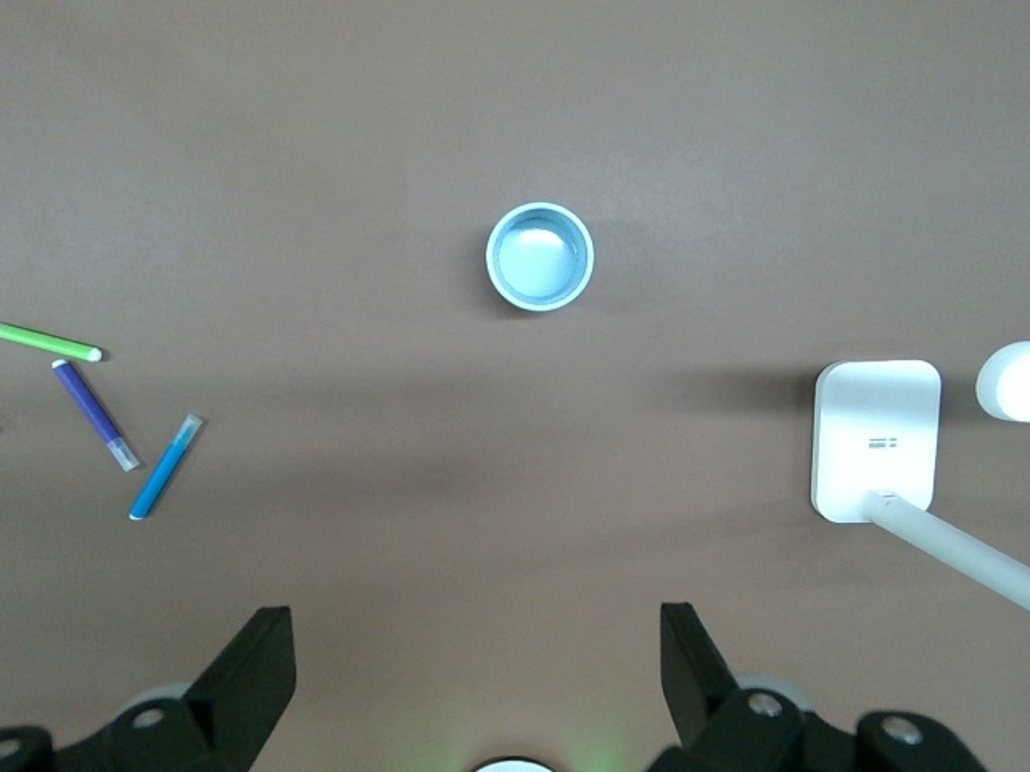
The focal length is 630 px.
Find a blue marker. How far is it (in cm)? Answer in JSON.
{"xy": [166, 467], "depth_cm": 65.0}
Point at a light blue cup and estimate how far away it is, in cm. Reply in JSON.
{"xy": [543, 256], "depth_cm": 60.5}
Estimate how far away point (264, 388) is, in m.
0.64
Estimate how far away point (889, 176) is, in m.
0.59
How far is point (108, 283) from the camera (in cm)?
62.8
